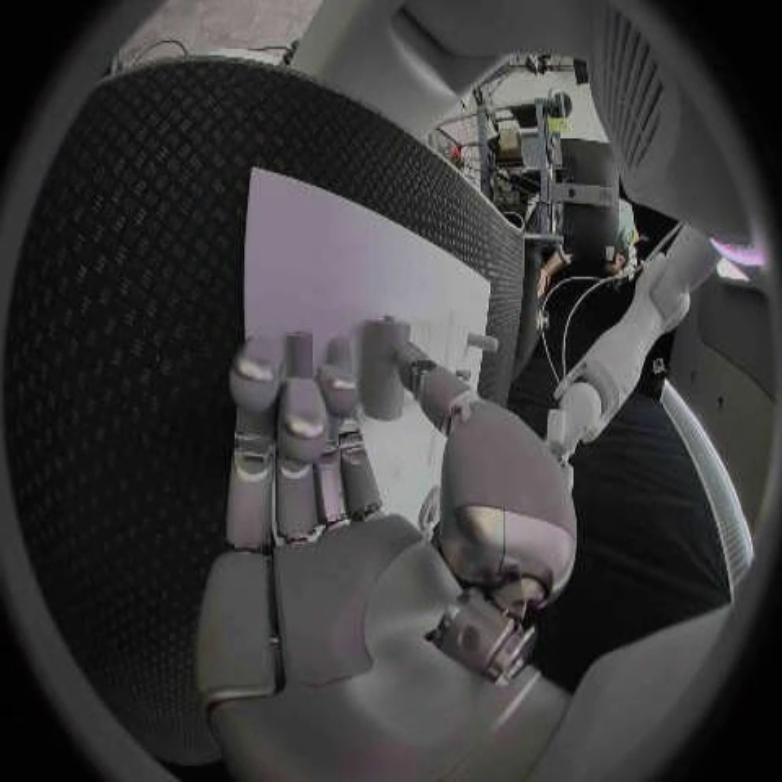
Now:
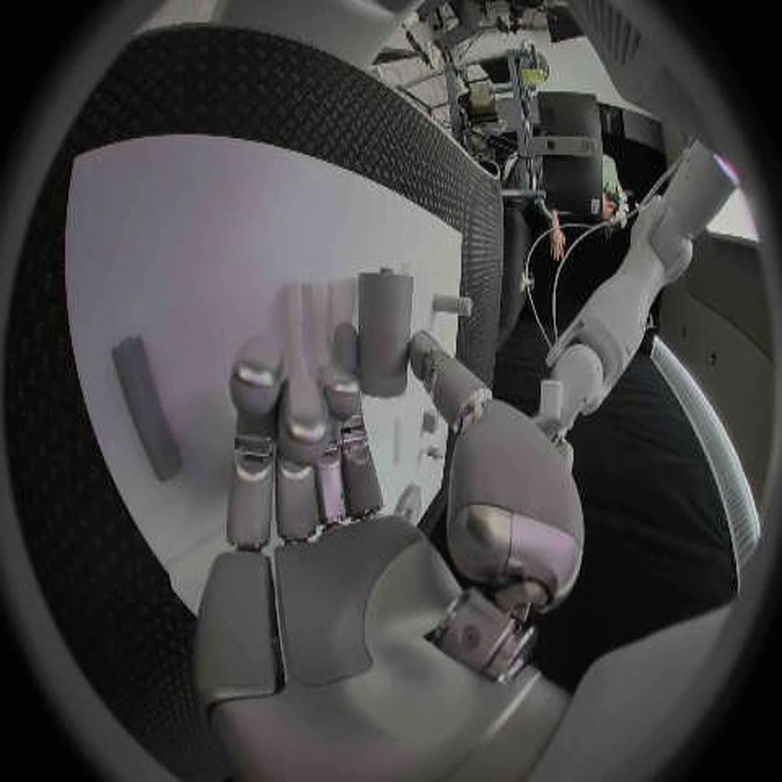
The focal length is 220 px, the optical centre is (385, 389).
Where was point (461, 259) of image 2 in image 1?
[488, 304]
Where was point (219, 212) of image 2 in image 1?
[350, 256]
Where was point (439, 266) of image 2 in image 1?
[471, 309]
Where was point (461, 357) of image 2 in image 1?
[481, 385]
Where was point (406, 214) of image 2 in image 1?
[453, 269]
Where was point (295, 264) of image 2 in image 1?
[389, 302]
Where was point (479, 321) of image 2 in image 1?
[499, 356]
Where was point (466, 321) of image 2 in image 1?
[487, 355]
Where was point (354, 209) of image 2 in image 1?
[424, 266]
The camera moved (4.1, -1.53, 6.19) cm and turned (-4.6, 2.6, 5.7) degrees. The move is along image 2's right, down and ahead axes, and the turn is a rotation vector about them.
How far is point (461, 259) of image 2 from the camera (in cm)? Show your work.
Match in image 1: (488, 304)
Lens distortion: too large to triangulate
Depth by eye ≈ 30.1 cm
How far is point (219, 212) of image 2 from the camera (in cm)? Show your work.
Match in image 1: (350, 256)
Lens distortion: too large to triangulate
Depth by eye ≈ 7.4 cm
